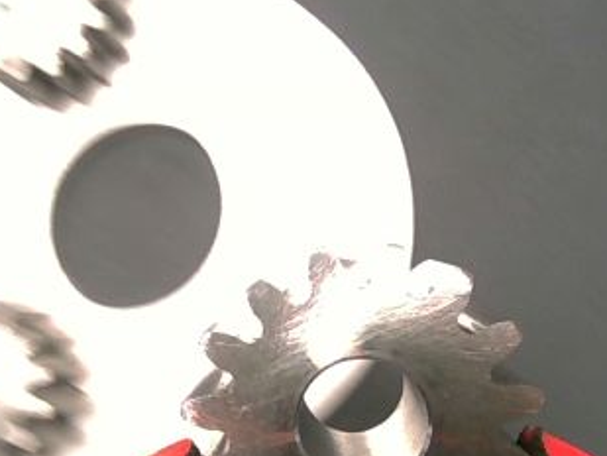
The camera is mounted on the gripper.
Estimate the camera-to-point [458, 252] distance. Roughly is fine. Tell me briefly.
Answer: Point [458, 252] sits about 0.19 m away.
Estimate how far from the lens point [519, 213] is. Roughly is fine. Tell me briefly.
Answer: It's roughly 0.19 m from the lens.
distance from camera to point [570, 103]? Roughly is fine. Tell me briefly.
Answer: It's about 0.19 m away.
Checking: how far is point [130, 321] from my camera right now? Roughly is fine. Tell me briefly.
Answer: Depth: 0.19 m.
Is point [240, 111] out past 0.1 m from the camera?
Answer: Yes.
